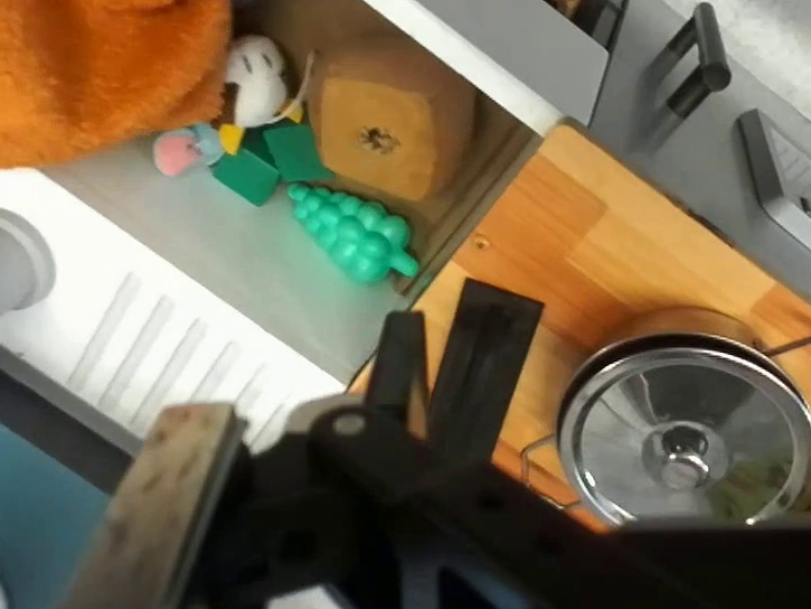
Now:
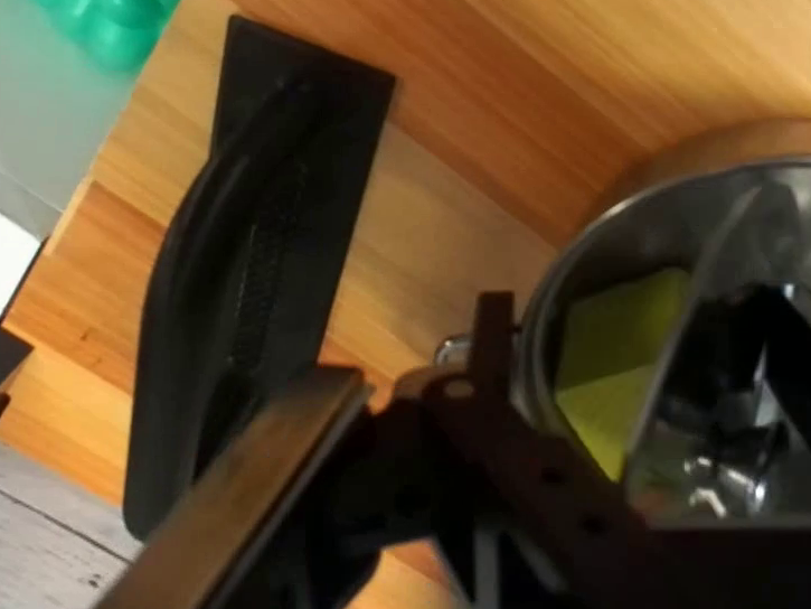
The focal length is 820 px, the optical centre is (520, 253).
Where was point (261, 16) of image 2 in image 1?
[481, 278]
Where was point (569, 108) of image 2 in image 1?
[630, 316]
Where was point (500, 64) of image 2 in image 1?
[596, 297]
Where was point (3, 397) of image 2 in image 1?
hidden
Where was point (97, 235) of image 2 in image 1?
hidden
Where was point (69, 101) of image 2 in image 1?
[344, 304]
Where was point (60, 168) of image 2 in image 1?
[348, 344]
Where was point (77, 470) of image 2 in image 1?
hidden
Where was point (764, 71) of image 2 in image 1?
[721, 299]
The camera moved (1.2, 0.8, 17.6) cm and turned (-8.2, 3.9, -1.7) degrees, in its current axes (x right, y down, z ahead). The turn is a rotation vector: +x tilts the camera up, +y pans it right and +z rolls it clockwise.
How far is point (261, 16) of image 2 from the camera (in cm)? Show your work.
In image 1: (481, 278)
Lens distortion: small
Without the rotation = (481, 278) rotated by (8.2, -3.9, 1.7) degrees = (425, 158)
Parallax in x = 425 − 261 = 164 px
Pixels from centre = 425 − 520 = -95 px
Depth = (focal length × move right − pixels from centre × move ahead) / parallax = (820 × 1.2 − (-95) × 17.6) / 164 = (984 − (-1672)) / 164 = 2656 / 164 = 16.2 cm
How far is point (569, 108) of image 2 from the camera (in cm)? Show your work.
In image 1: (630, 316)
Lens distortion: small
Without the rotation = (630, 316) rotated by (8.2, -3.9, 1.7) degrees = (573, 201)
Parallax in y = 201 − 108 = 93 px
Pixels from centre = 201 − 253 = -52 px
Depth = (focal length × move down − pixels from centre × move ahead) / parallax = (820 × 0.8 − (-52) × 17.6) / 93 = (656 − (-915.2)) / 93 = 1571.2 / 93 = 16.9 cm
